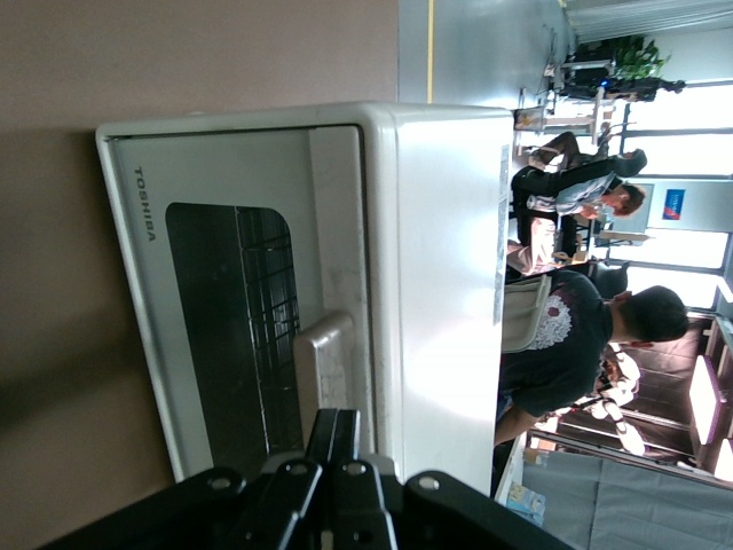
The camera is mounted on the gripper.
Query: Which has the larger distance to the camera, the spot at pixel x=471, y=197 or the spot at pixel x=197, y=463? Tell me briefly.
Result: the spot at pixel x=197, y=463
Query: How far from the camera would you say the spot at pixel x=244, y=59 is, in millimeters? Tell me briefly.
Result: 362mm.
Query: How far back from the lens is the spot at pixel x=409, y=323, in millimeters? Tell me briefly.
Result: Approximately 201mm.
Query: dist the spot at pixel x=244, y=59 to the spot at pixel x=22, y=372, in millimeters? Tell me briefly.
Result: Estimated: 277mm.
